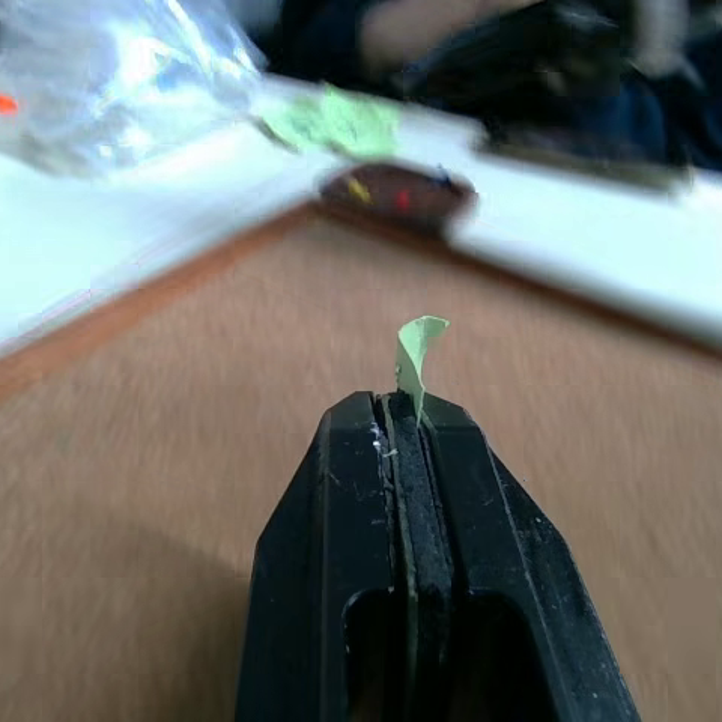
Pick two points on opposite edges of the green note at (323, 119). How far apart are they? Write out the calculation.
Real span ≈ 11.3 cm
Edges: (267, 112), (395, 128)
Span in the image = √((395 − 267)² + (128 − 112)²) = 129 px
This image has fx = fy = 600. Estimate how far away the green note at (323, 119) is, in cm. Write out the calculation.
Distance = focal length × real span ÷ span in the image = 600 × 11.3 ÷ 129 = 52.6 cm
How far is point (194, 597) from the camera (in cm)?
15.4
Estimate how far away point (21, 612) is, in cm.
14.7
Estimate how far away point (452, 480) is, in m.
0.068
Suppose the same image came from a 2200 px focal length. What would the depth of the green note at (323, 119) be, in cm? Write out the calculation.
Distance = focal length × real span ÷ span in the image = 2200 × 11.3 ÷ 129 = 192.7 cm
